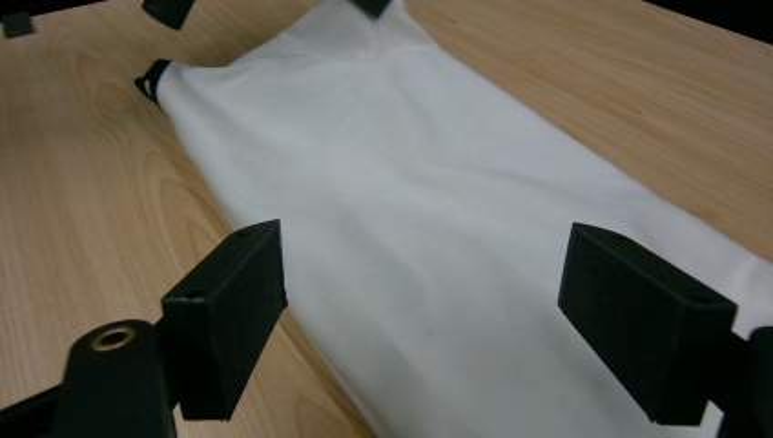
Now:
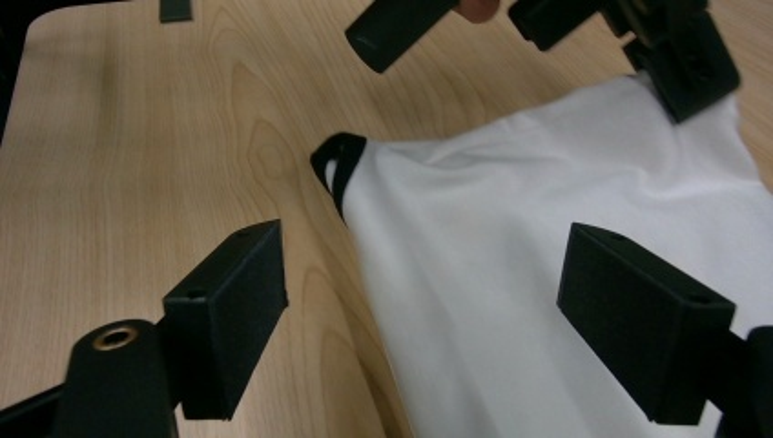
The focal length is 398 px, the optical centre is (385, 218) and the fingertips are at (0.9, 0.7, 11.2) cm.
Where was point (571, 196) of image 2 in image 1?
[326, 72]
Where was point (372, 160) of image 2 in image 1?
[178, 73]
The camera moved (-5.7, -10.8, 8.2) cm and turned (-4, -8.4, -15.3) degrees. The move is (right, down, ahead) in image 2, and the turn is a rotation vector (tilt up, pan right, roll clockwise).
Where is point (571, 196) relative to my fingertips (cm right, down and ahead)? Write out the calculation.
In image 1: (326, 72)
Lens distortion: small
With the camera's turn undone = (326, 72) rotated by (4, 8.4, 15.3) degrees = (429, 38)
Shift in y = 38 - 196 = -158 px
Pixels from centre = 38 - 218 = -180 px
Depth = (focal length · move down - pixels from centre · move ahead) / shift = (398 · (-10.8) - (-180) · 8.2) / (-158) = (-4298.4 - (-1476)) / (-158) = -2822.4 / (-158) = 17.9 cm
Right of the camera = (x - centre x) · depth / focal length = (571 - 385) · 17.9 / 398 = 8.4 cm
Down from the camera = (y - centre y) · depth / focal length = (196 - 218) · 17.9 / 398 = -1.0 cm
Offset = (right, down, depth) - fingertips = (8.4, -1.0, 17.9) - (0.9, 0.7, 11.2) = (7.5, -1.7, 6.7) cm
Would closing now pinch that exact spot? no
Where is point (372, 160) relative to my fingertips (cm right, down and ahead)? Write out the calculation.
In image 1: (178, 73)
Lens distortion: small
With the camera's turn undone = (178, 73) rotated by (4, 8.4, 15.3) degrees = (288, 9)
Shift in y = 9 - 160 = -151 px
Pixels from centre = 9 - 218 = -209 px
Depth = (focal length · move down - pixels from centre · move ahead) / shift = (398 · (-10.8) - (-209) · 8.2) / (-151) = (-4298.4 - (-1713.8)) / (-151) = -2584.6 / (-151) = 17.1 cm
Right of the camera = (x - centre x) · depth / focal length = (372 - 385) · 17.1 / 398 = -0.6 cm
Down from the camera = (y - centre y) · depth / focal length = (160 - 218) · 17.1 / 398 = -2.5 cm
Offset = (right, down, depth) - fingertips = (-0.6, -2.5, 17.1) - (0.9, 0.7, 11.2) = (-1.5, -3.2, 5.9) cm
Would closing now pinch that exact spot? no
